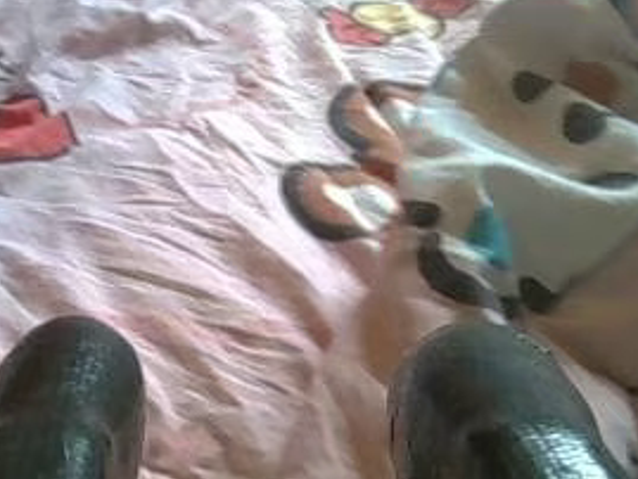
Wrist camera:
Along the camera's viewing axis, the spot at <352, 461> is 338 mm out.
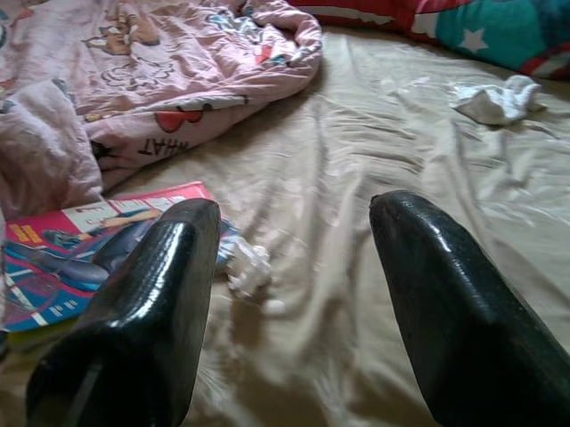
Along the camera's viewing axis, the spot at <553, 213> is 475 mm out.
